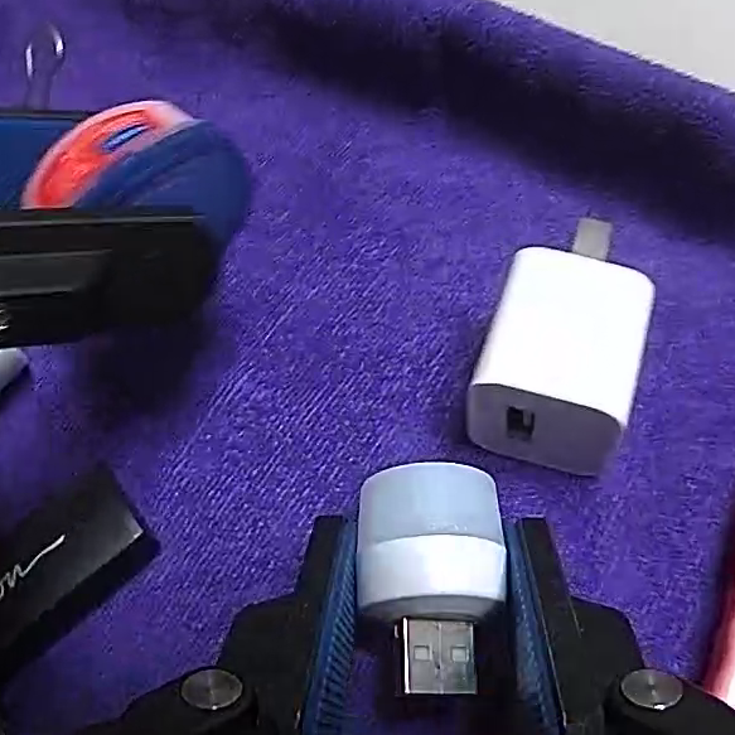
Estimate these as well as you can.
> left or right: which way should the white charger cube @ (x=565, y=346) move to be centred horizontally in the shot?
left
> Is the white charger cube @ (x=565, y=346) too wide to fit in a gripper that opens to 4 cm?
no
